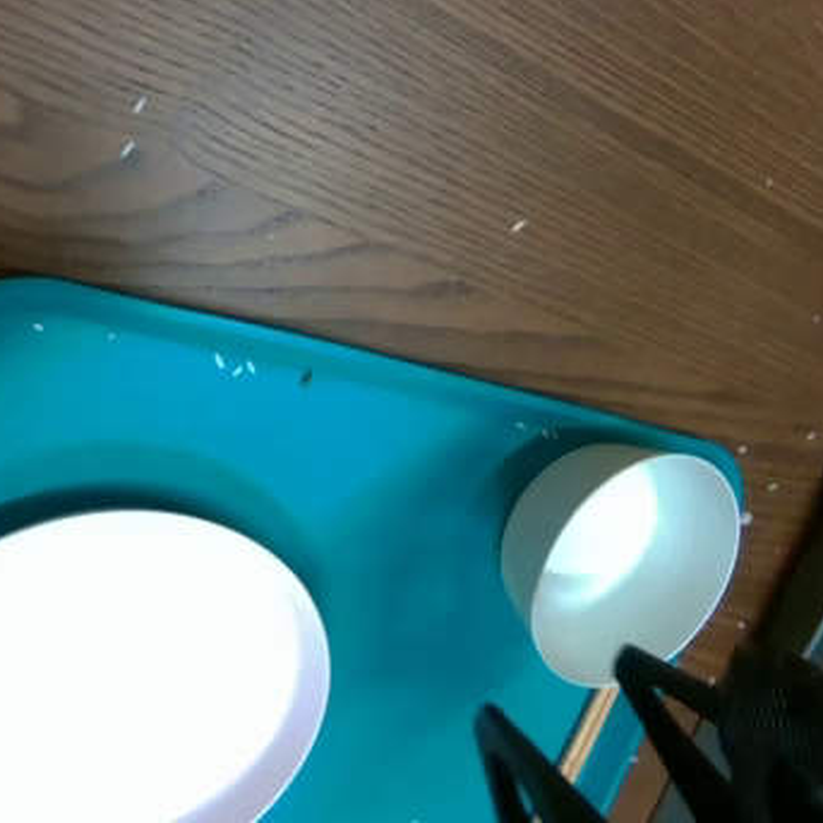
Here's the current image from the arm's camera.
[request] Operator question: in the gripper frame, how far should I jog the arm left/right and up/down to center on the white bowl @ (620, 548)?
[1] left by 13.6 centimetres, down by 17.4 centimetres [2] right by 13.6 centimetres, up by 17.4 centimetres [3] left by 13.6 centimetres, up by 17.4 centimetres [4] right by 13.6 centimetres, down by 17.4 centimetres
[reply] 4
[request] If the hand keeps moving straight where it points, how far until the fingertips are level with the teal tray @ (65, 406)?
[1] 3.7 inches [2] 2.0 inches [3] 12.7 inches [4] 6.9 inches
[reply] 4
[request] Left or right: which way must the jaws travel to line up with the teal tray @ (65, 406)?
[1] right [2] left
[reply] 2
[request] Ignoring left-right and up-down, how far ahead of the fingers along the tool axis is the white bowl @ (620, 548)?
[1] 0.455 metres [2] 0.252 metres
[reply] 2
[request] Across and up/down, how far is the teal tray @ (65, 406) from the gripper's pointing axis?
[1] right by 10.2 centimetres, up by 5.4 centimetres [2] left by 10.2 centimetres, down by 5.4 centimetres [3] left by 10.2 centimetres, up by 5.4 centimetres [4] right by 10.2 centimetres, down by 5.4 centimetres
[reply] 2
